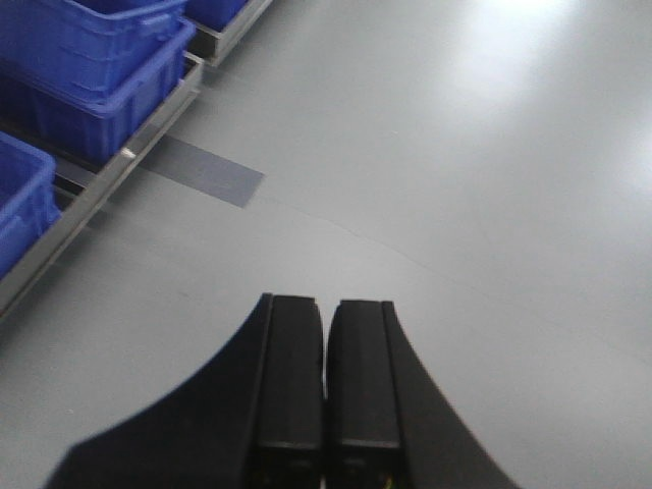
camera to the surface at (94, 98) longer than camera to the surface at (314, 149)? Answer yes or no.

No.

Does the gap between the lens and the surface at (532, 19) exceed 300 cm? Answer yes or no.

No.

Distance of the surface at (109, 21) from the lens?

About 80.6 cm.

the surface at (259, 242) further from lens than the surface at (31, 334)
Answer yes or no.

Yes.

